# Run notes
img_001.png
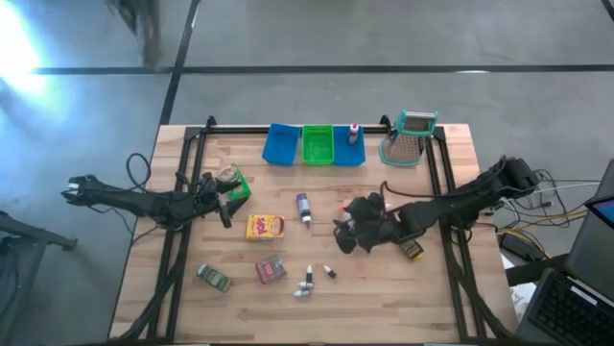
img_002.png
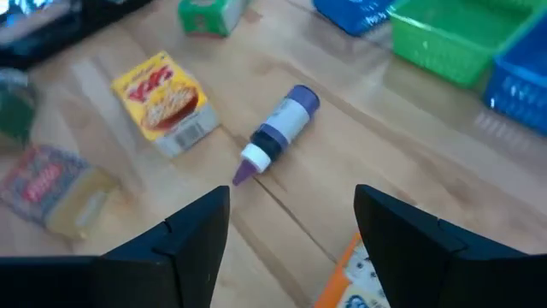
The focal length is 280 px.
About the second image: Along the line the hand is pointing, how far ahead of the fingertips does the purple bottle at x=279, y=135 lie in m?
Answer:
Roughly 0.153 metres
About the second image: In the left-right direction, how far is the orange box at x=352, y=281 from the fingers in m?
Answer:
Right 0.041 metres
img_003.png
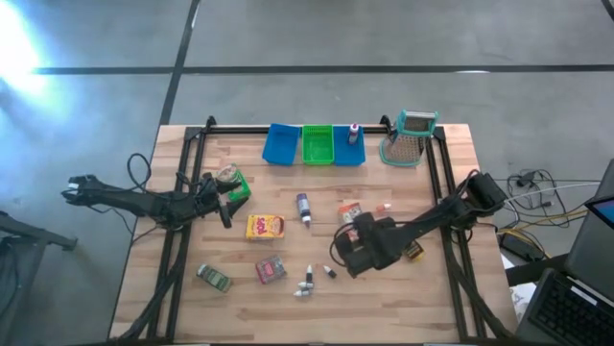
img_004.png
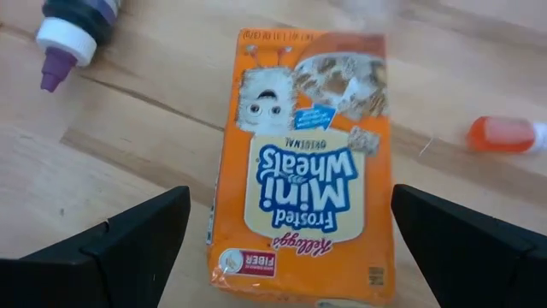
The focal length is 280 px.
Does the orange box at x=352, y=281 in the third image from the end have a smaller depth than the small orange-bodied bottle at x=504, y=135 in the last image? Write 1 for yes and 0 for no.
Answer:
0
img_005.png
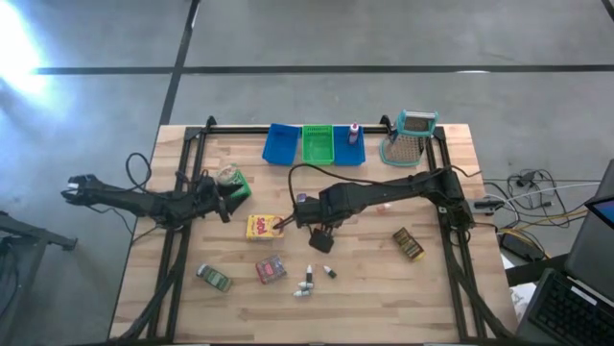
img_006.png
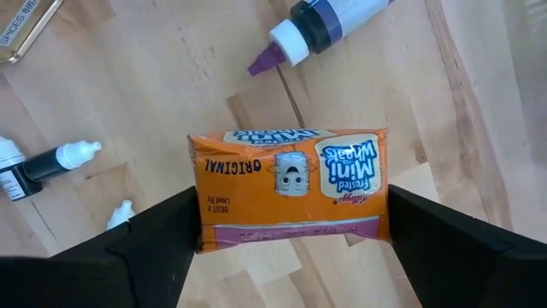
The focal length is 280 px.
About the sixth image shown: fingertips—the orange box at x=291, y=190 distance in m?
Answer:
Roughly 0.023 metres
